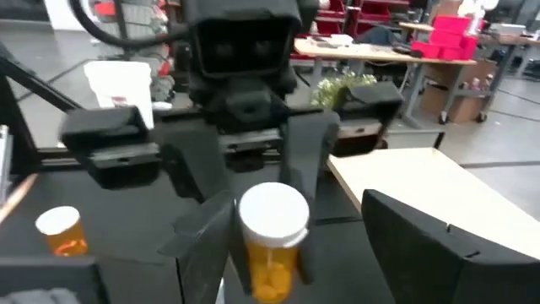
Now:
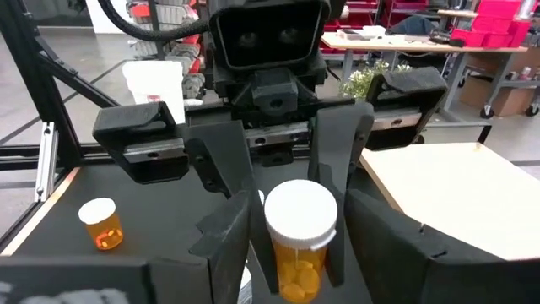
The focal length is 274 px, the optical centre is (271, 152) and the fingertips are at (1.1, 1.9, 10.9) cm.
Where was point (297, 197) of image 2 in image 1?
[270, 198]
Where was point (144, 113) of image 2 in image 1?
[116, 117]
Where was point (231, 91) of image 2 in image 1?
[205, 98]
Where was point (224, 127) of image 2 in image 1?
[199, 133]
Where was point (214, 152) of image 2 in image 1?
[188, 157]
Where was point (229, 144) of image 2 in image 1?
[203, 150]
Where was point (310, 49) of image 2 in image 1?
[281, 61]
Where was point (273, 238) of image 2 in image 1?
[247, 236]
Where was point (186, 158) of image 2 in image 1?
[158, 163]
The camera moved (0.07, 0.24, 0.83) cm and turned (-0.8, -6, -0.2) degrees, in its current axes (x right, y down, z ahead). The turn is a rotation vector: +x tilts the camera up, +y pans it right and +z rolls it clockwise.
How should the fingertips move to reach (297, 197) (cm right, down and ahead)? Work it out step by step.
Same point in image 1: (270, 198)
Lens distortion: small
Without the rotation = (270, 198) rotated by (0.8, 6, 0.2) degrees = (299, 194)
Shift in y = 194 − 197 = -3 px, too small to triangulate
Depth ≈ 10.3 cm
Right of the camera = (x − centre x) × depth / focal length = (297 − 271) × 10.3 / 274 = 1.0 cm
Down from the camera = (y − centre y) × depth / focal length = (197 − 152) × 10.3 / 274 = 1.7 cm
From the fingertips = (right, down, depth) − fingertips = (1.0, 1.7, 10.3) − (1.1, 1.9, 10.9) = (-0.1, -0.2, -0.6) cm
Would closing now pinch that exact spot? yes
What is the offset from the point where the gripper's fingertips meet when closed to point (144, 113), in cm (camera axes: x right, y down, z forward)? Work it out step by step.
Same point in image 1: (116, 117)
Lens distortion: small, but there's too little parallax to triangulate reliably
Depth ≈ 13.1 cm
Right of the camera = (x − centre x) × depth / focal length = (144 − 271) × 13.1 / 274 = -6.1 cm
Down from the camera = (y − centre y) × depth / focal length = (113 − 152) × 13.1 / 274 = -1.9 cm
From the fingertips = (right, down, depth) − fingertips = (-6.1, -1.9, 13.1) − (1.1, 1.9, 10.9) = (-7.2, -3.8, 2.2) cm
Would closing now pinch that exact spot? no
